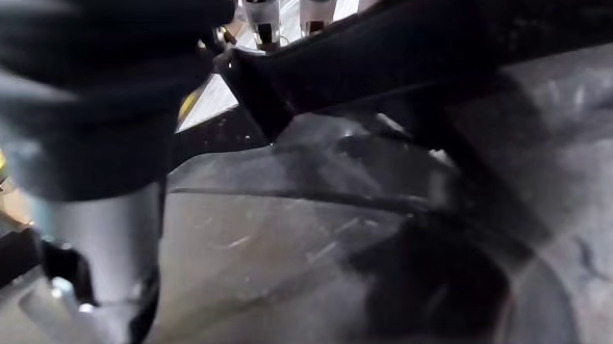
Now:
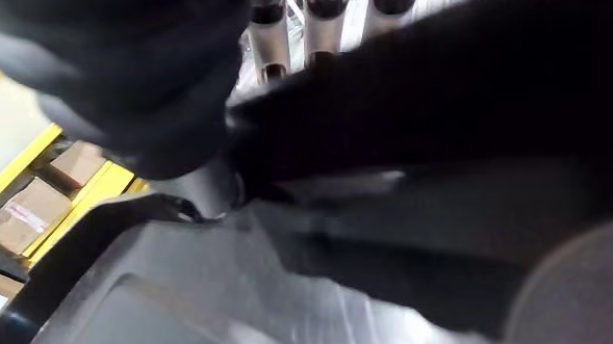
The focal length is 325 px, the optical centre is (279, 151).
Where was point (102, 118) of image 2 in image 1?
on the gripper
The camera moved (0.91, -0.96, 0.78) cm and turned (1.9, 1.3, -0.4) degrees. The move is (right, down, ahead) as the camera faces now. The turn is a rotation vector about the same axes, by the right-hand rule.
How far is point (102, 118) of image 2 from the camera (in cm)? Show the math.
Same point in image 1: it moves with the camera, so can't triangulate
Estimated depth: about 8.4 cm
